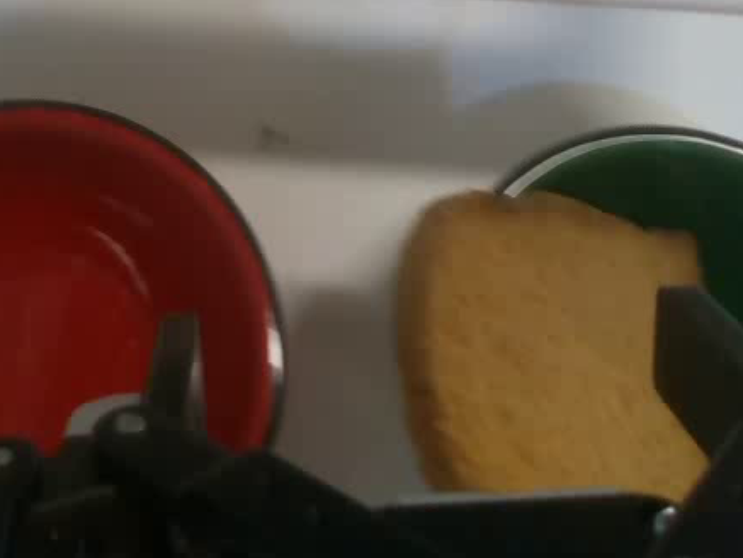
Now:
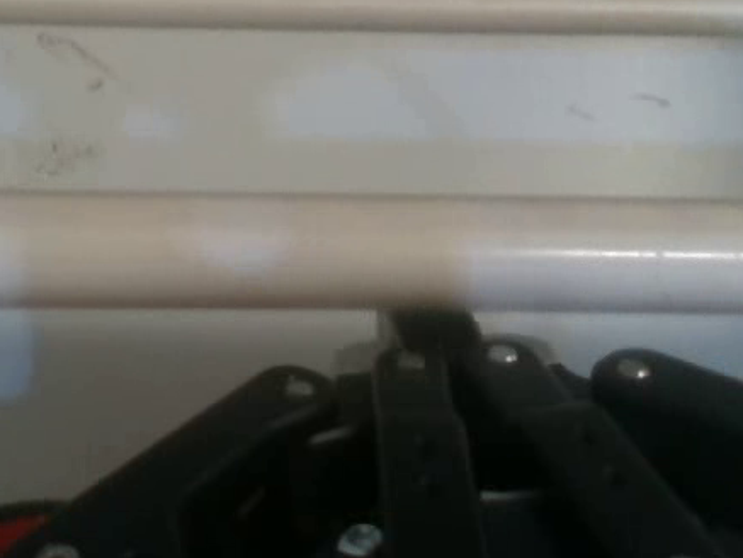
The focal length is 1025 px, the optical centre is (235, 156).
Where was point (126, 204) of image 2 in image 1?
out of view
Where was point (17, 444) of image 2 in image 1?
[19, 90]
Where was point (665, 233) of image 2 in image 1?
out of view
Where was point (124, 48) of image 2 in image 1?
out of view
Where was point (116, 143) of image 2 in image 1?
out of view
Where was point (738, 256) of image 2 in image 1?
out of view
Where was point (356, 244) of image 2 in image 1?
out of view
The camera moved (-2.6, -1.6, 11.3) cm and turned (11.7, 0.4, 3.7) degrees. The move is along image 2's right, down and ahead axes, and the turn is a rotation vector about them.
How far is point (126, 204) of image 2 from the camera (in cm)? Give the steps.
Same point in image 1: out of view, so can't triangulate
Depth by eye ≈ 17.0 cm
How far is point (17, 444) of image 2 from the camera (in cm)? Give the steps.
Same point in image 1: (19, 90)
Lens distortion: small
With the camera's turn undone = (19, 90) rotated by (-11.7, -0.4, -3.7) degrees = (12, 315)
Shift in y = 315 - 444 = -129 px
Pixels from centre = 315 - 156 = 159 px
Depth = (focal length × move down - pixels from centre × move ahead) / shift = (1025 × (-1.6) - 159 × 11.3) / (-129) = (-1640 - 1796.7) / (-129) = -3436.7 / (-129) = 26.6 cm
